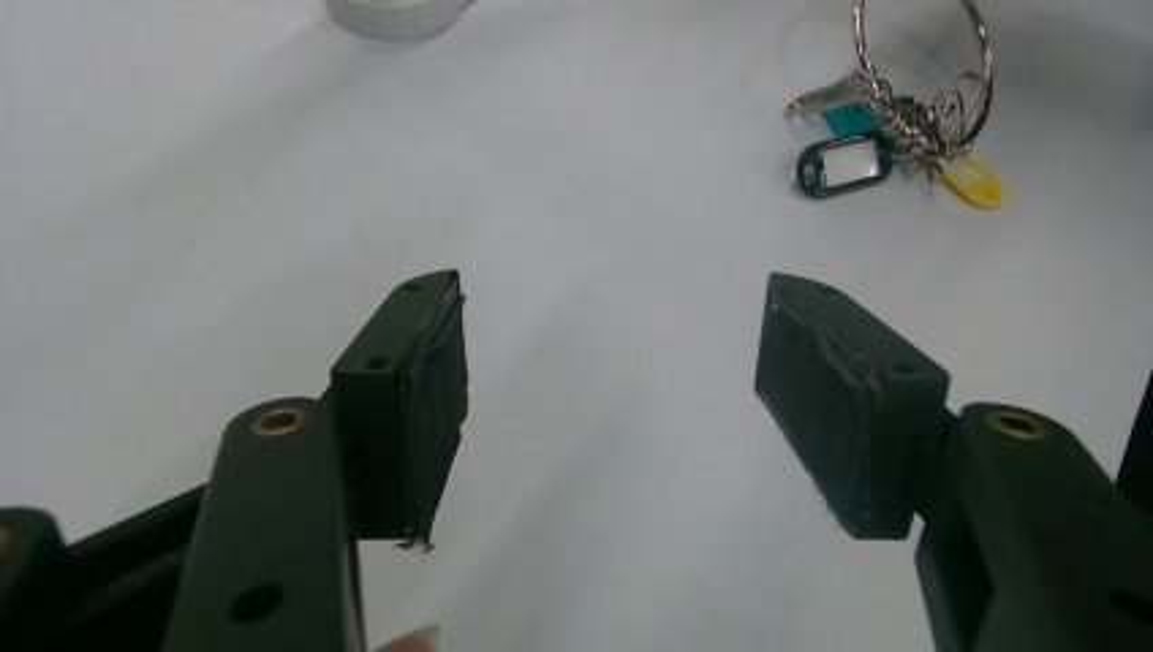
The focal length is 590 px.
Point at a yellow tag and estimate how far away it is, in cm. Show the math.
Position in the image: (972, 177)
Edge pixels: (953, 161), (997, 205)
Span in the image = sqrt((997 - 953)**2 + (205 - 161)**2) = 62 px
Real span ~ 2.5 cm
Distance = focal length * real span / span in the image = 590 * 2.5 / 62 = 23.8 cm
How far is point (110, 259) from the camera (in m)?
0.18
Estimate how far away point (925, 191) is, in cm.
24.3
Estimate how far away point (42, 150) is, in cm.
20.0
